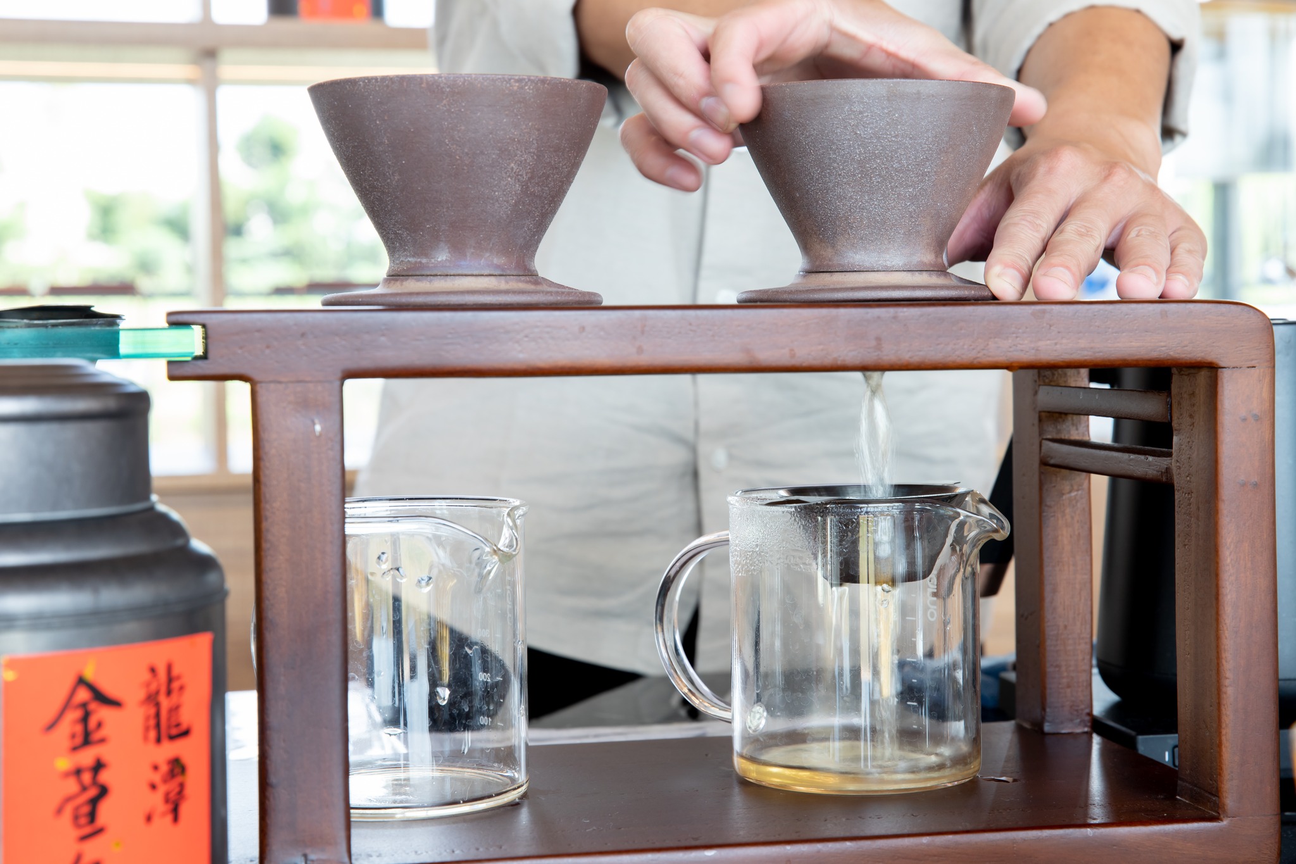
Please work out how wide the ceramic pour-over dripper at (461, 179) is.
3.9 inches
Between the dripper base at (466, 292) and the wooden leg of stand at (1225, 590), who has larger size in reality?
The wooden leg of stand
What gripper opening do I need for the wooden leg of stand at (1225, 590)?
1.5 inches
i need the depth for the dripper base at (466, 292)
28.5 inches
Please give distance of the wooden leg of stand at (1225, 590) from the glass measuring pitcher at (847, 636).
6.0 inches
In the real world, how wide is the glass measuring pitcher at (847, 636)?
5.2 inches
